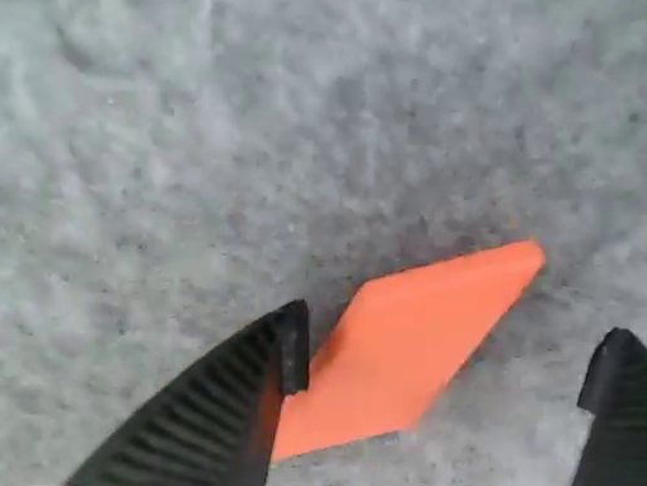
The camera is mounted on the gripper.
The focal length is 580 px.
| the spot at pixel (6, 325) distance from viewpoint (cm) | 13 |
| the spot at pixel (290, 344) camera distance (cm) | 12 |
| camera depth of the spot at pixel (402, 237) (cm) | 13 |
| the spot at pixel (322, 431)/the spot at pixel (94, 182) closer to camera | spot at pixel (94, 182) |
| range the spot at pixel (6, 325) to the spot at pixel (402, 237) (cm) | 9 |
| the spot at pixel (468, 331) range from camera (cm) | 13 |
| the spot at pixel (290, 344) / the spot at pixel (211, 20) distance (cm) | 6 |
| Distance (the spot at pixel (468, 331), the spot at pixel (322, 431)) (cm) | 5 |
